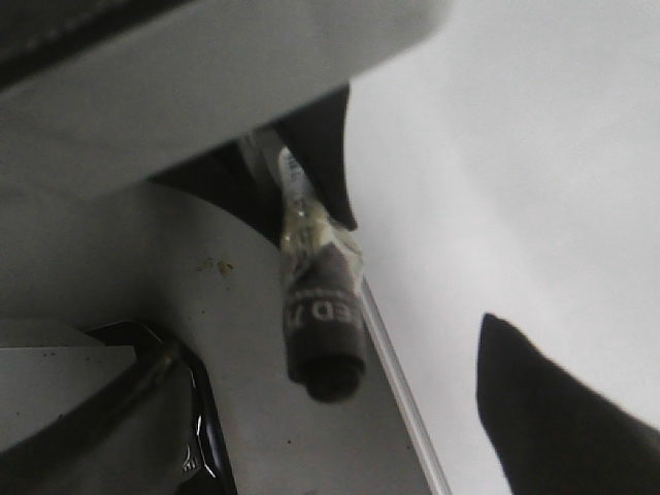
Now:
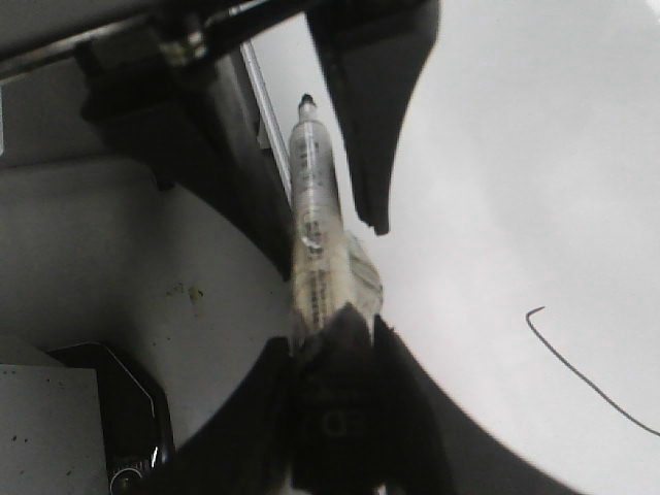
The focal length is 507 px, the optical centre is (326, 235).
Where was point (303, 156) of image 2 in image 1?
moved
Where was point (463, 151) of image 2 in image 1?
[481, 93]
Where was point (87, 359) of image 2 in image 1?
[125, 336]
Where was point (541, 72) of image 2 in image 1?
out of view
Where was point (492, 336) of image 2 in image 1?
[522, 288]
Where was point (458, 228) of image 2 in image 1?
[480, 177]
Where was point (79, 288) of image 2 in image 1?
[113, 268]
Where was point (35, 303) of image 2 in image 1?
[72, 286]
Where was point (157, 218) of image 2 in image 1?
[181, 194]
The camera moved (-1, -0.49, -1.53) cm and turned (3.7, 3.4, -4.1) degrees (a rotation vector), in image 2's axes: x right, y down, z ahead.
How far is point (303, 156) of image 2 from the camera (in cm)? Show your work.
Same point in image 1: it moved, so can't triangulate
Estimated depth ≈ 16.5 cm
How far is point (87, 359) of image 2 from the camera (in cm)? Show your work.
Same point in image 1: (125, 336)
Lens distortion: small
Corrected for the turn = (125, 336) rotated by (-3.7, -3.4, 4.1) degrees = (78, 357)
Shift in x = 78 - 87 = -9 px, too small to triangulate
Estimated depth ≈ 91.2 cm
